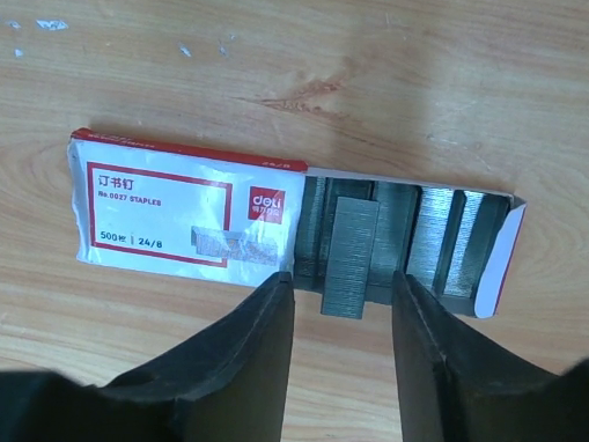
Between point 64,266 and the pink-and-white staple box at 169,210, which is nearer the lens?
the pink-and-white staple box at 169,210
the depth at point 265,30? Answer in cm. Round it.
14 cm
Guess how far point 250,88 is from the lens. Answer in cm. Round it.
15 cm
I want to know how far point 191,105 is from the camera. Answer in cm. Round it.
15 cm
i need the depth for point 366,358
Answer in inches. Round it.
7 in
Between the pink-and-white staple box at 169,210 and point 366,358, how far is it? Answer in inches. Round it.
3 in
